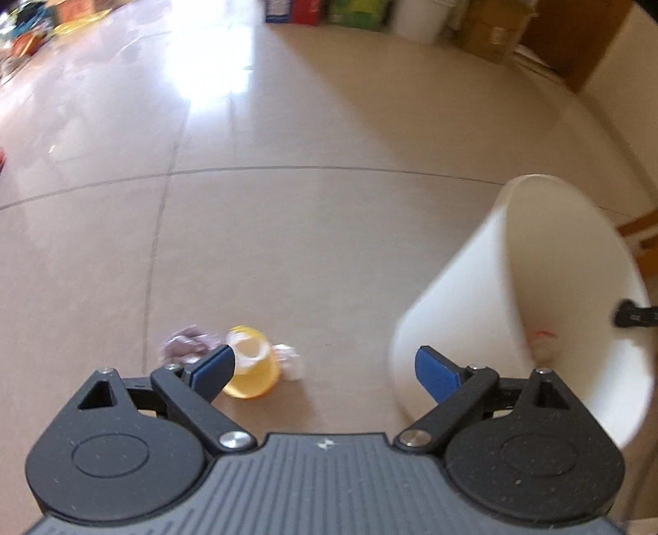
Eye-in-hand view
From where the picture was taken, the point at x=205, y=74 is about 62.3 centimeters away.
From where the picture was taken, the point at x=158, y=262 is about 40.5 centimeters away.
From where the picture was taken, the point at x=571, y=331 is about 26.8 centimeters away.
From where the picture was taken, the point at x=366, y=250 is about 45.7 centimeters away.
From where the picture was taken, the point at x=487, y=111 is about 73.0 centimeters away.
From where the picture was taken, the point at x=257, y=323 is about 39.1 centimeters away.
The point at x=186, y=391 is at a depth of 8.1 centimeters.
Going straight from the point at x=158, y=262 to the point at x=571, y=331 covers 55.6 centimeters.
